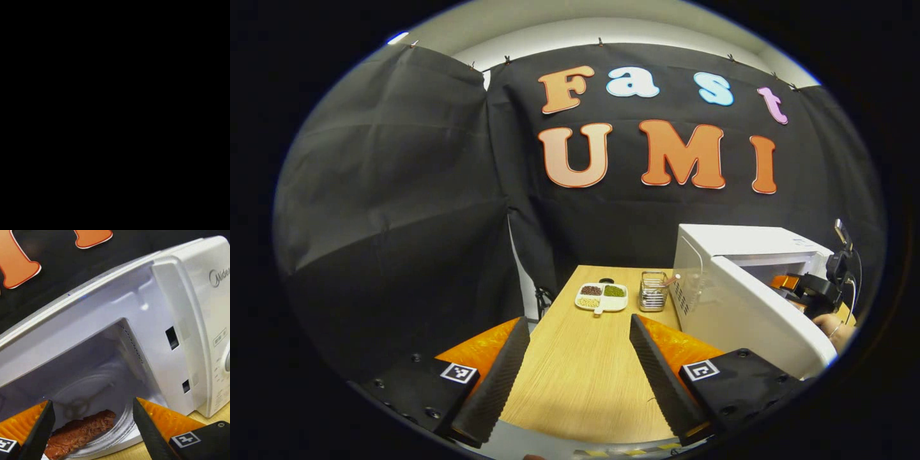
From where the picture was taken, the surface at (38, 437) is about 0.088m away.
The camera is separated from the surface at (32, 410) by 0.116m.
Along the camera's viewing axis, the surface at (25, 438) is 0.076m out.
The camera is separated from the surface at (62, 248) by 0.475m.
